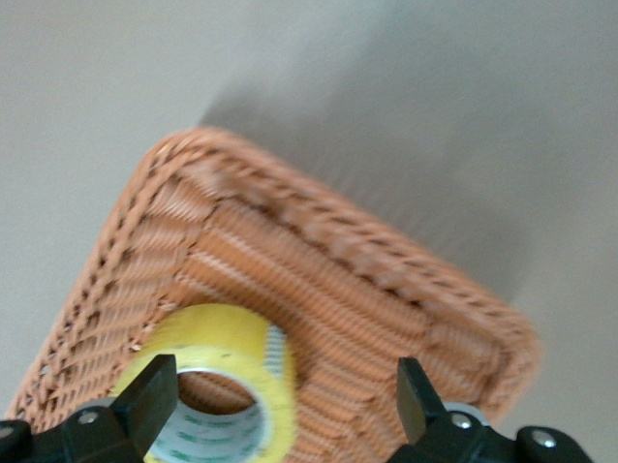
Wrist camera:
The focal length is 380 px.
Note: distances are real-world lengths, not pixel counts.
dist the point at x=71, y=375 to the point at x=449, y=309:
23.7 centimetres
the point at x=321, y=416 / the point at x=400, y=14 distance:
29.0 centimetres
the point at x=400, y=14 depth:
22.6 centimetres
